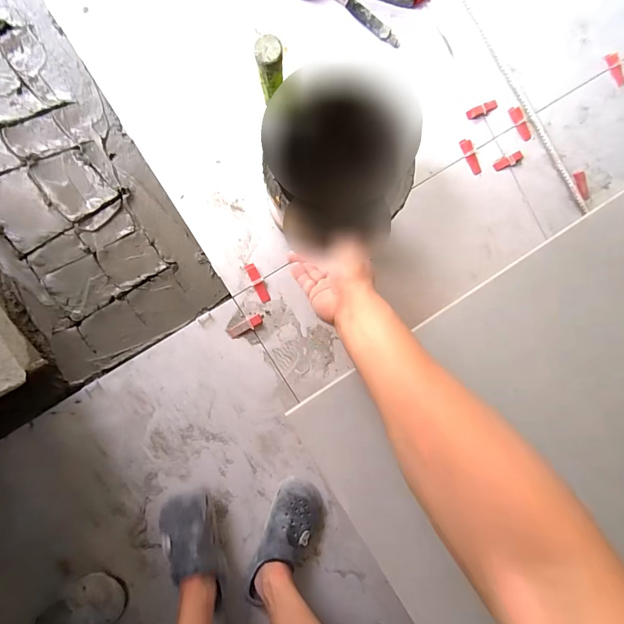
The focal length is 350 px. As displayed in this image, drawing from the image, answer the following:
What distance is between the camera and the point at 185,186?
732mm

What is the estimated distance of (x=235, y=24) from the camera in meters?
0.739

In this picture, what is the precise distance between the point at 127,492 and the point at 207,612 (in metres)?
0.278

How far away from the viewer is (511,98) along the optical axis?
33.00 inches

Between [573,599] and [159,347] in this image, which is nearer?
[573,599]

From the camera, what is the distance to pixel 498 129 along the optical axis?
2.774ft

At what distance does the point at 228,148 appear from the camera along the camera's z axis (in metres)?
0.746

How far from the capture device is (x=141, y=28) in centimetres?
70.0

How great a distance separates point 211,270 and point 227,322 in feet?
0.389

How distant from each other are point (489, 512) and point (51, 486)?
2.778 ft

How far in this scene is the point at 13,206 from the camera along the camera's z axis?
677 millimetres

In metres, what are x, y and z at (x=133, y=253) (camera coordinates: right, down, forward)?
(-0.374, -0.123, 0.716)

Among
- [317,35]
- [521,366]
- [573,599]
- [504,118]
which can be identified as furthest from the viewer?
[504,118]

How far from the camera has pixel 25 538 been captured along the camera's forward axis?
71.9 centimetres

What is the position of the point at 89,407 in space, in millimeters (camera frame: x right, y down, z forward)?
(-456, 194, 713)

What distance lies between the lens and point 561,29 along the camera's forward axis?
0.916 m

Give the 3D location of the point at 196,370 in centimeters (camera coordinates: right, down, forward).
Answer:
(-24.8, 12.4, 74.9)

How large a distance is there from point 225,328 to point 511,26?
112.6cm

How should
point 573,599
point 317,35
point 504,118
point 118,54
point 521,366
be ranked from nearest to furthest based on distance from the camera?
point 573,599 → point 521,366 → point 118,54 → point 317,35 → point 504,118

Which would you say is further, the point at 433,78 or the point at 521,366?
the point at 433,78

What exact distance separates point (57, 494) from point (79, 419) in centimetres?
16.3

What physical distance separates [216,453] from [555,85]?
4.074ft

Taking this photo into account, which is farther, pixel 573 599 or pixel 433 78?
pixel 433 78
